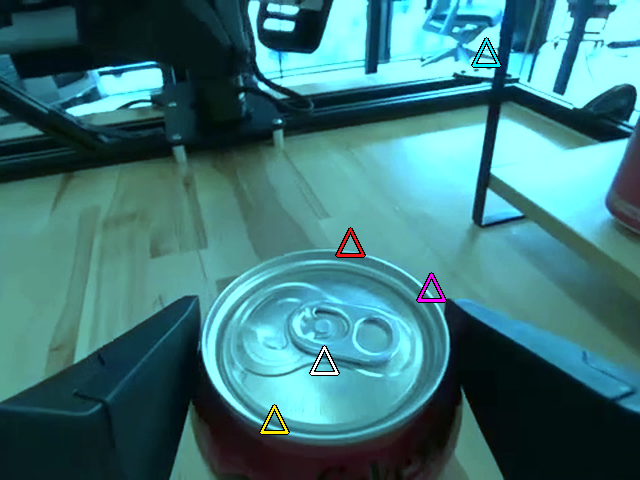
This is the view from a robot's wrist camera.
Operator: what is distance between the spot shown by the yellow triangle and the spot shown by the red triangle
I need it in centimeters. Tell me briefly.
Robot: That's roughly 25 centimetres.
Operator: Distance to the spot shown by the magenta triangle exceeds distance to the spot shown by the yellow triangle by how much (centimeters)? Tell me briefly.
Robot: I'd say 20 centimetres.
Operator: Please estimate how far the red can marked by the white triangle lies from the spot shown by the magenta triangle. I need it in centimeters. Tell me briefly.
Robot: About 21 centimetres apart.
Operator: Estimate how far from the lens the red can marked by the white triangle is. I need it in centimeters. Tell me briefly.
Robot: Looks like 9 centimetres.
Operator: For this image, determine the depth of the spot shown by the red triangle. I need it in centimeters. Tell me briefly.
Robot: 33 centimetres.
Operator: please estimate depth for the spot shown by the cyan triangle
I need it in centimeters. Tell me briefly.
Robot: About 335 centimetres from the camera.
